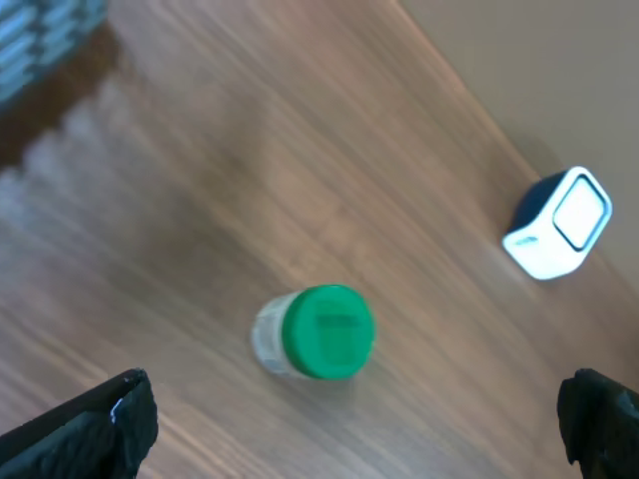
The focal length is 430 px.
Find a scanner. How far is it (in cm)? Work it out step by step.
Position in the image: (559, 222)
Endpoints: (518, 263), (598, 183)
Span in pixels = √((598 - 518)² + (263 - 183)²) = 113 px
Actual span ≈ 14.1 cm
Depth = focal length · actual span / span in pixels = 430 · 14.1 / 113 = 53.7 cm
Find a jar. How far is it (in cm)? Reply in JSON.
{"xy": [321, 331], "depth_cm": 29.3}
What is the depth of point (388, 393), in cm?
41.0
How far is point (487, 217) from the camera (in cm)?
55.1
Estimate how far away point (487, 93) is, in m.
0.587
